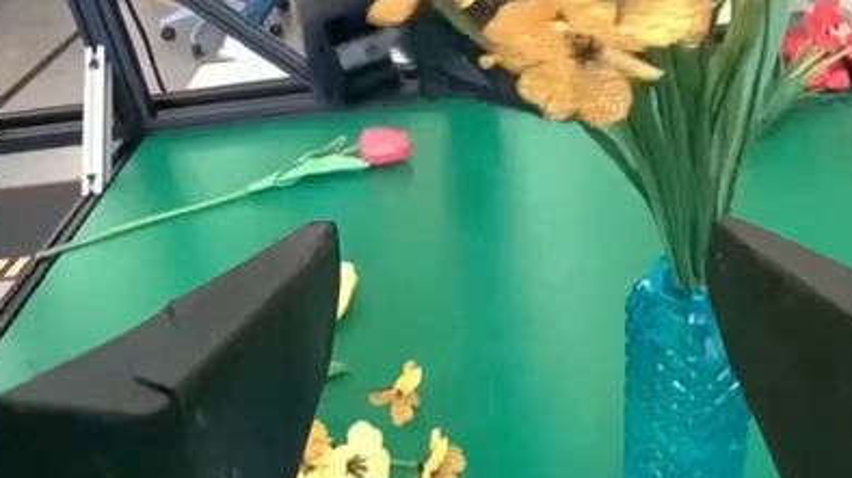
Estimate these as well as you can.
(1) Give me the side offset to the blue vase at (690, 388), measured from the fingertips. Report lengths in mm. Digits only. Positive means left.
Solution: -87
(2) What's the along-axis gap between the gripper tips and the blue vase at (690, 388) (mm)? Digits only.
Solution: 132
